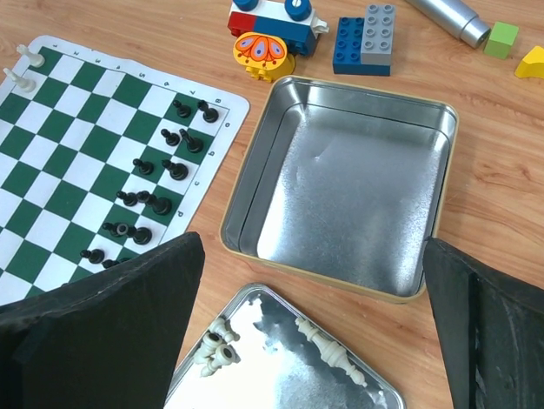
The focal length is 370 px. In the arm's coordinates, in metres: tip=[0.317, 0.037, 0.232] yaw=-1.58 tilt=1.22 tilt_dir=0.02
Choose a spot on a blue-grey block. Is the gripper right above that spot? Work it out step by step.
Blue-grey block: at (377, 39)
Where the gripper would land: (340, 289)
Gap right in the picture: about 0.044 m
Gap up in the picture: about 0.253 m
Picture right, in the arm's axes = (cos(yaw), sin(yaw)) = (cos(-1.58), sin(-1.58)) = (-0.009, -1.000)
Picture up, in the arm's axes = (-sin(yaw), cos(yaw)) = (1.000, -0.009)
Move = gap right * picture right + gap up * picture up = 0.044 * (-0.009, -1.000) + 0.253 * (1.000, -0.009) = (0.253, -0.046) m
New position = tip + move = (0.317, 0.037) + (0.253, -0.046) = (0.570, -0.009) m
Distance to move = sqrt(0.253^2 + (-0.046)^2) = 0.257 m
Lined up (within 0.02 m)? 0.257 >= 0.02, so no
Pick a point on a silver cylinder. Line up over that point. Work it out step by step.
Silver cylinder: at (444, 8)
Where the gripper would land: (340, 289)
Gap right in the picture: about 0.119 m
Gap up in the picture: about 0.298 m
Picture right, in the arm's axes = (cos(yaw), sin(yaw)) = (cos(-1.58), sin(-1.58)) = (-0.009, -1.000)
Picture up, in the arm's axes = (-sin(yaw), cos(yaw)) = (1.000, -0.009)
Move = gap right * picture right + gap up * picture up = 0.119 * (-0.009, -1.000) + 0.298 * (1.000, -0.009) = (0.297, -0.122) m
New position = tip + move = (0.317, 0.037) + (0.297, -0.122) = (0.614, -0.085) m
Distance to move = sqrt(0.297^2 + (-0.122)^2) = 0.321 m
Already lined up (within 0.02 m)? 0.321 >= 0.02, so no
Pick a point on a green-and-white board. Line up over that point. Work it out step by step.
Green-and-white board: at (55, 139)
Where the gripper would land: (340, 289)
Gap right in the picture: about -0.344 m
Gap up in the picture: about 0.185 m
Picture right, in the arm's axes = (cos(yaw), sin(yaw)) = (cos(-1.58), sin(-1.58)) = (-0.009, -1.000)
Picture up, in the arm's axes = (-sin(yaw), cos(yaw)) = (1.000, -0.009)
Move = gap right * picture right + gap up * picture up = -0.344 * (-0.009, -1.000) + 0.185 * (1.000, -0.009) = (0.188, 0.342) m
New position = tip + move = (0.317, 0.037) + (0.188, 0.342) = (0.505, 0.379) m
Distance to move = sqrt(0.188^2 + 0.342^2) = 0.390 m
Already lined up (within 0.02 m)? 0.390 >= 0.02, so no
